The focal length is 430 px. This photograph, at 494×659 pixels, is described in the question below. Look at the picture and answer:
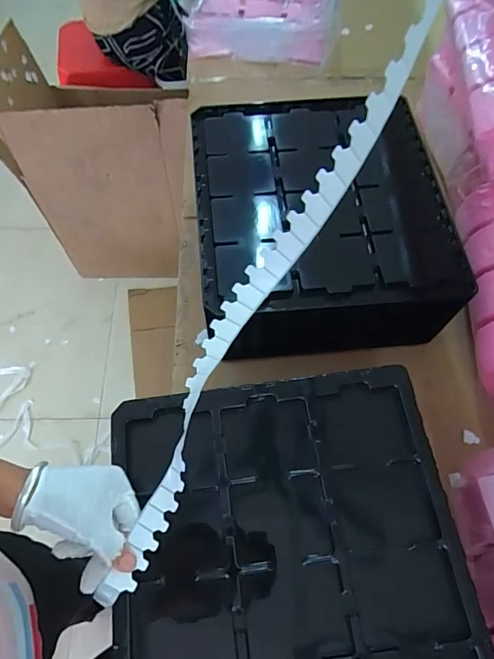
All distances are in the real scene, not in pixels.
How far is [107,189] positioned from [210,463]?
39.75 inches

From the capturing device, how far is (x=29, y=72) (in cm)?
123.0

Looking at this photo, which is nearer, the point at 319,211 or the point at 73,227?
the point at 319,211

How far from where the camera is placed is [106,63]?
1.365m

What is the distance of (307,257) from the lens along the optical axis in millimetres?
566

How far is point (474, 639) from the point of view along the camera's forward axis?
37.0 cm

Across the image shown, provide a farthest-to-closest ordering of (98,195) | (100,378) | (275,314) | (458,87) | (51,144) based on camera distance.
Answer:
(100,378), (98,195), (51,144), (458,87), (275,314)

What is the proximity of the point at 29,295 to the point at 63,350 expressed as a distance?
0.275 meters

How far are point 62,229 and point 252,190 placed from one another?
0.983 meters

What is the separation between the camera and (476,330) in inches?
24.13

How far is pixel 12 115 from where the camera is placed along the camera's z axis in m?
1.032

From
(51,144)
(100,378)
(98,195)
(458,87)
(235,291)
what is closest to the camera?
(235,291)

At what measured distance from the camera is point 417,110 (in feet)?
2.964

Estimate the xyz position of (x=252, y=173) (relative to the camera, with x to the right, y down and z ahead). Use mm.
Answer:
(6, -223, 634)

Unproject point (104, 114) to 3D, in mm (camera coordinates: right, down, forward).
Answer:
(-341, -507, 1045)

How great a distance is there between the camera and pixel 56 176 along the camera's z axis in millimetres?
1201

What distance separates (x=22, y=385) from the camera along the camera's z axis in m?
1.380

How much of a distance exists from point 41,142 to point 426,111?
0.910 meters

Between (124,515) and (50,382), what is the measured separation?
112.6cm

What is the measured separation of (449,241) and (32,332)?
4.430ft

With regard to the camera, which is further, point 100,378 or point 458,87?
point 100,378

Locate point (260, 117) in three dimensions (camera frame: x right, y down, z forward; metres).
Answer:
(0.019, -0.324, 0.686)

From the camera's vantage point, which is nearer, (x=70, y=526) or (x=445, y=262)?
(x=70, y=526)
